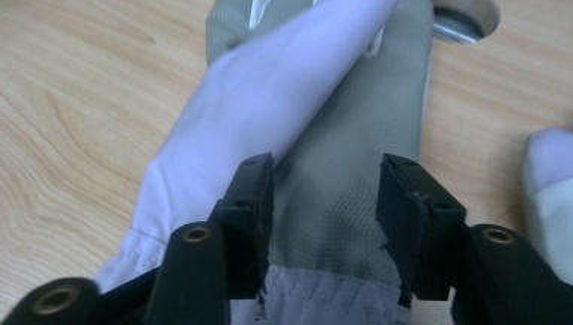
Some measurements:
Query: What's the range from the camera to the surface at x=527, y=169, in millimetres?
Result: 125 mm
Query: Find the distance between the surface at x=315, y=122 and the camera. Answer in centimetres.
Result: 10.9 cm
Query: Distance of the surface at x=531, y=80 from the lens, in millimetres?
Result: 163 mm
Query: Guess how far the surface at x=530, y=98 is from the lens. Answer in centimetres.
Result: 15.9 cm
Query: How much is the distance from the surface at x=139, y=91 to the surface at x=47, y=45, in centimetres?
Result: 7.1 cm
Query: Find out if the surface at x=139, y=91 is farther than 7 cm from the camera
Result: yes
